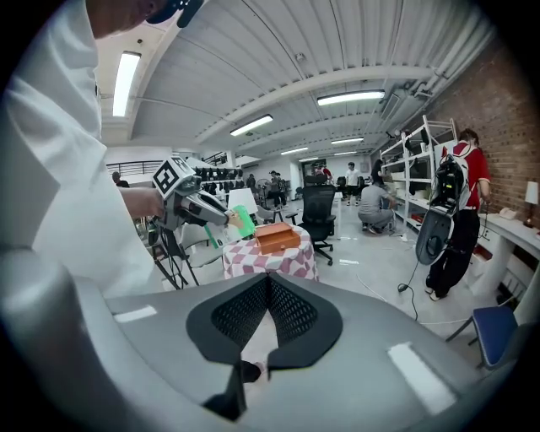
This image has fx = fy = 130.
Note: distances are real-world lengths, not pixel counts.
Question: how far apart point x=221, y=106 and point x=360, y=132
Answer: Around 4.99 metres

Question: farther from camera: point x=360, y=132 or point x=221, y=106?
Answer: Point x=360, y=132

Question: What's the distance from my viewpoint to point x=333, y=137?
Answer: Around 4.67 metres

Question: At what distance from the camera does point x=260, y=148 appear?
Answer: Around 4.98 metres

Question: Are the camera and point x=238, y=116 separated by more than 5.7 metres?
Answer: No

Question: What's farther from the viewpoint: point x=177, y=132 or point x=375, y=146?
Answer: Point x=375, y=146

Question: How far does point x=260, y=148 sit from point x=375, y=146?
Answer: Around 5.21 metres

